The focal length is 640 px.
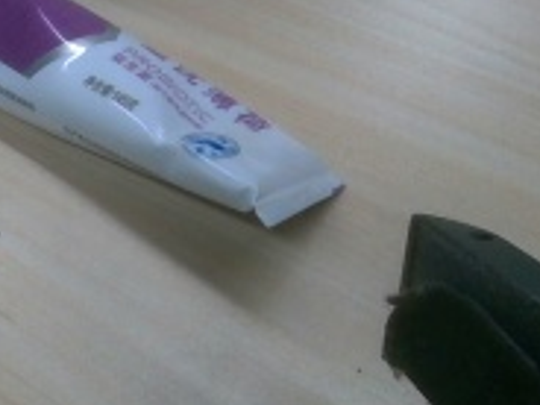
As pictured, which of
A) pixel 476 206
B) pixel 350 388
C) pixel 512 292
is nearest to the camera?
pixel 512 292

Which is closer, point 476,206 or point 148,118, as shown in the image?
point 148,118

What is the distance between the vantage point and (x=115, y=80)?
0.476 ft

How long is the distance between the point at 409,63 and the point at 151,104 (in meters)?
0.09

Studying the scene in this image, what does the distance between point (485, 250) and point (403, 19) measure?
0.13 metres

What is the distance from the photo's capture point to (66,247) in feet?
0.49

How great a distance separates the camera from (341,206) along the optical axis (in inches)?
6.53

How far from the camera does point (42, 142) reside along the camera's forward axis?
0.553 ft

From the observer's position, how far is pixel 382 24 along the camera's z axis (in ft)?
0.67

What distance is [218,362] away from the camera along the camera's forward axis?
13.9 cm

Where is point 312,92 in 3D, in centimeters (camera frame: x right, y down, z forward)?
(1.1, -3.1, 18.7)

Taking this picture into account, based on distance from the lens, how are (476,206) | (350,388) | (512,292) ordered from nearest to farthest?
(512,292)
(350,388)
(476,206)

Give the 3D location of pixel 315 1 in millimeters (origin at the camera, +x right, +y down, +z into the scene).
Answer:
(13, -63, 209)

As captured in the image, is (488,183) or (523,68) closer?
(488,183)

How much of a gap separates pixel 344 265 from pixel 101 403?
64mm

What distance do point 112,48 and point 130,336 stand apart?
0.07 metres

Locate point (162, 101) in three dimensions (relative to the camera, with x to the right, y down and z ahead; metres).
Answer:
(-0.025, -0.023, 0.145)

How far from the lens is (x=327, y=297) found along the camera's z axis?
151mm

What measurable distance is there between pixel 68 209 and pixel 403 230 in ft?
0.27

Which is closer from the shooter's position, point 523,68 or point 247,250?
point 247,250

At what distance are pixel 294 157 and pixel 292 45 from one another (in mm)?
58

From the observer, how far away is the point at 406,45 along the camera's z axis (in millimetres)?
200

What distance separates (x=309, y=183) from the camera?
152 mm
